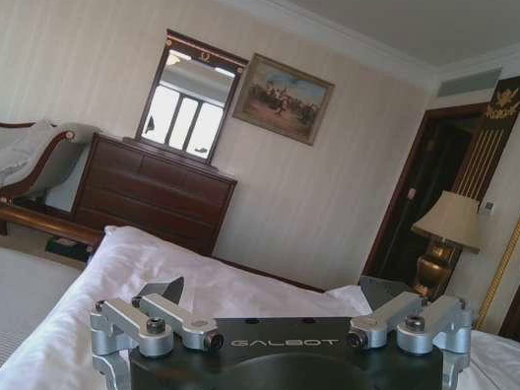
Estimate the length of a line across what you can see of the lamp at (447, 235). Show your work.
Real size ≈ 56.7 cm
Edges: (417, 269), (478, 202)
Size in pixels = √((478 - 417)² + (269 - 202)²) = 91 px
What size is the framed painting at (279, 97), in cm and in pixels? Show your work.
Real size ≈ 78.1 cm
Edges: (243, 84), (323, 114)
Size in pixels = √((323 - 243)² + (114 - 84)²) = 85 px
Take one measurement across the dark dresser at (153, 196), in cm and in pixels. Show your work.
Real size ≈ 111.3 cm
Edges: (83, 176), (224, 216)
Size in pixels = √((224 - 83)² + (216 - 176)²) = 147 px
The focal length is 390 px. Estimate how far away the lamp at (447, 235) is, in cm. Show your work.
Depth = focal length · real size / size in pixels = 390 · 56.7 / 91 = 243.0 cm
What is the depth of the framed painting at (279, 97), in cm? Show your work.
Depth = focal length · real size / size in pixels = 390 · 78.1 / 85 = 358.3 cm
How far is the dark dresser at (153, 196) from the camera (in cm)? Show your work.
Depth = focal length · real size / size in pixels = 390 · 111.3 / 147 = 295.3 cm
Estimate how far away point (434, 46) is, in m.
3.188
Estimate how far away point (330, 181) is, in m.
3.671
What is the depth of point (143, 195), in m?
2.993
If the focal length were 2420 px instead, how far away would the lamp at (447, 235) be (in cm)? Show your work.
Depth = focal length · real size / size in pixels = 2420 · 56.7 / 91 = 1507.8 cm
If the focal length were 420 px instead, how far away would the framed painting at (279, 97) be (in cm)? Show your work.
Depth = focal length · real size / size in pixels = 420 · 78.1 / 85 = 385.9 cm
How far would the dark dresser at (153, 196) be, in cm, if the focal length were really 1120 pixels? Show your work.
Depth = focal length · real size / size in pixels = 1120 · 111.3 / 147 = 848.0 cm
